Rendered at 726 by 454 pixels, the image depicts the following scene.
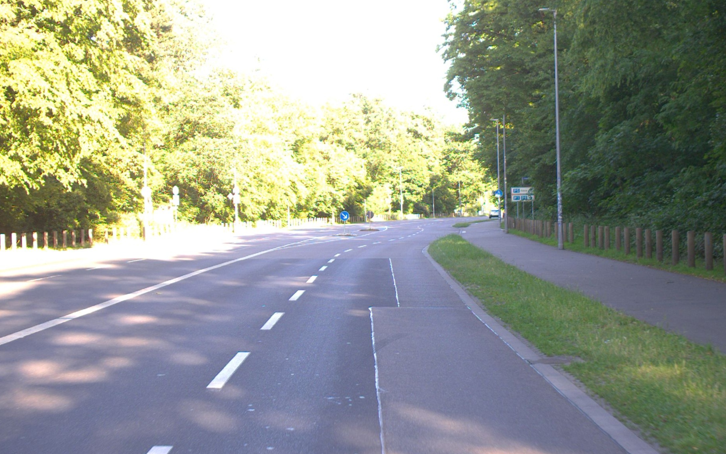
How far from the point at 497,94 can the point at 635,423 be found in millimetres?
56158

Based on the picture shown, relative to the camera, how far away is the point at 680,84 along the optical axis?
43626mm

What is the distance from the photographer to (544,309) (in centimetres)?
2025

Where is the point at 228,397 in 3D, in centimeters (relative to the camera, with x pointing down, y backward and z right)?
(143, -1150, -113)

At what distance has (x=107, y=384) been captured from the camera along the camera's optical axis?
40.1ft

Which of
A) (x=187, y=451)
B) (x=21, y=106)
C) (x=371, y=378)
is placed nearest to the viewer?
(x=187, y=451)

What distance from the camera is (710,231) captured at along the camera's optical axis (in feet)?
117

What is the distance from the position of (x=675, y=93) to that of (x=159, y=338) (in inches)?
1165

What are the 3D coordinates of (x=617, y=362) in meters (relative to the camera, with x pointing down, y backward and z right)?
(1.36, -13.78, 2.57)

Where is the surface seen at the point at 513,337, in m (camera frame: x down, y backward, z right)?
(1.38, -17.19, 1.89)

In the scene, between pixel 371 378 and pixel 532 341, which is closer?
pixel 371 378

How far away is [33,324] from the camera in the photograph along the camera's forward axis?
61.7 ft

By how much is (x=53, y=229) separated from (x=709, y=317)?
55370mm

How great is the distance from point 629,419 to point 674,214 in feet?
91.9

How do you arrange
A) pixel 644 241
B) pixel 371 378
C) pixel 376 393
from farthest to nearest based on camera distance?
pixel 644 241 → pixel 371 378 → pixel 376 393

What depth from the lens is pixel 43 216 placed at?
227ft

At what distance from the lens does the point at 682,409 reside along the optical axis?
34.4ft

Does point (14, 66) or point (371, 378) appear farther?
point (14, 66)

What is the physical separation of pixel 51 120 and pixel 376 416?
41.3 metres

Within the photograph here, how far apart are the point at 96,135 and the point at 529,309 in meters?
33.3

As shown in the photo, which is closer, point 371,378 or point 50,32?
point 371,378

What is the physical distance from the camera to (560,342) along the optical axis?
1597cm

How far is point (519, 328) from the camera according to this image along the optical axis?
18.4 metres
